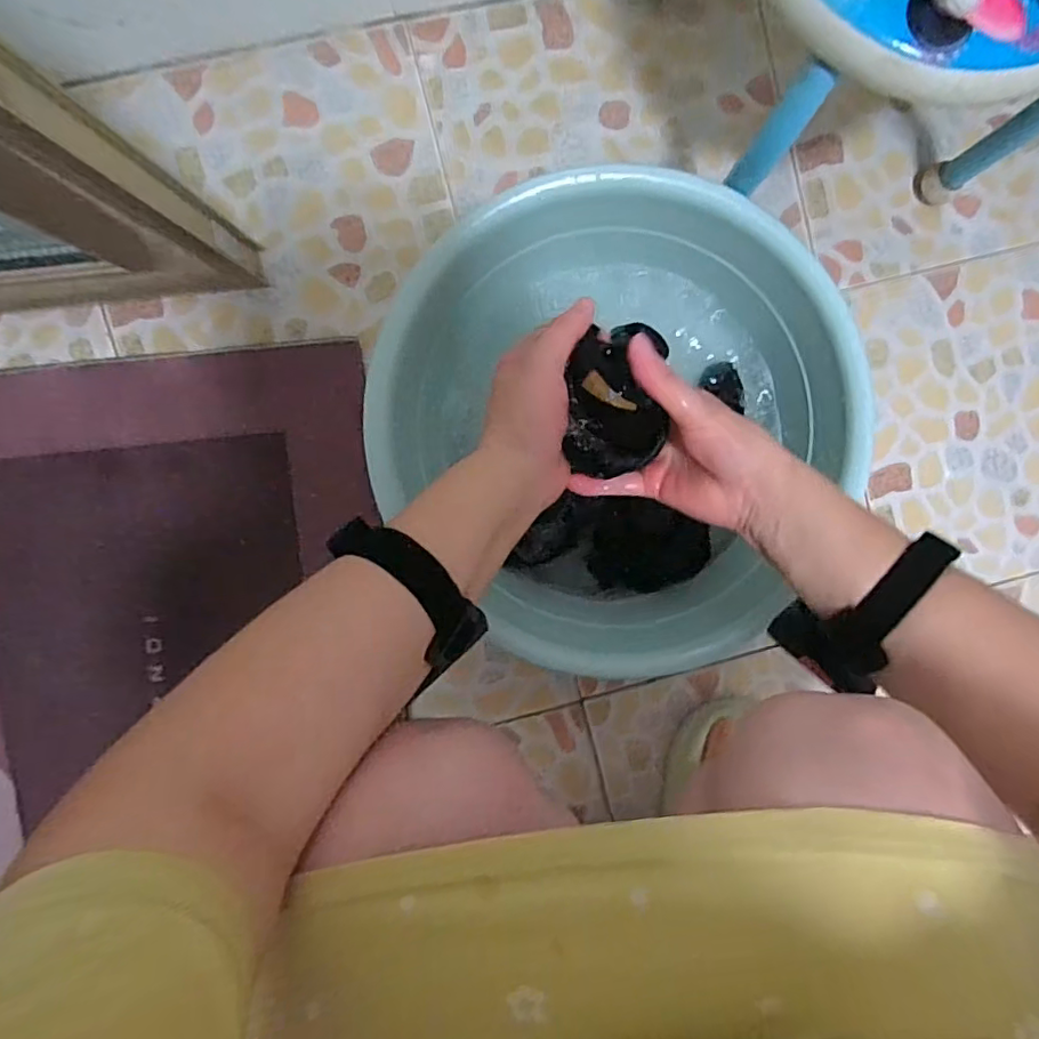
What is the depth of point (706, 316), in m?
0.447
